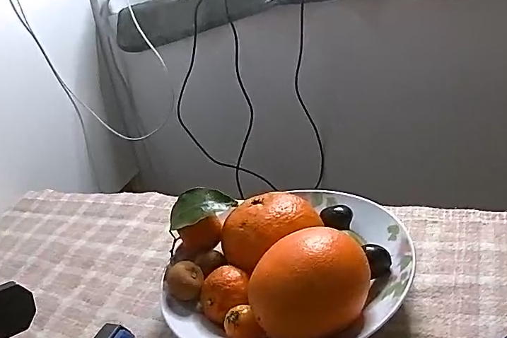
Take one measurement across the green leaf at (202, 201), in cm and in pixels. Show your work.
True span ≈ 4.4 cm
Endpoints: (170, 215), (224, 193)
Span in pixels = sqrt((224 - 170)^2 + (215 - 193)^2) = 58 px
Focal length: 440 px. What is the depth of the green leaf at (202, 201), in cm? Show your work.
Depth = focal length * true span / span in pixels = 440 * 4.4 / 58 = 33.4 cm
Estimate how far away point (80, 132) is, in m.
0.680
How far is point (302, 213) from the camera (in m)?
0.306
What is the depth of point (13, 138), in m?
0.542
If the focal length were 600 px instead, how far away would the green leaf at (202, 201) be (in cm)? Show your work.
Depth = focal length * true span / span in pixels = 600 * 4.4 / 58 = 45.5 cm
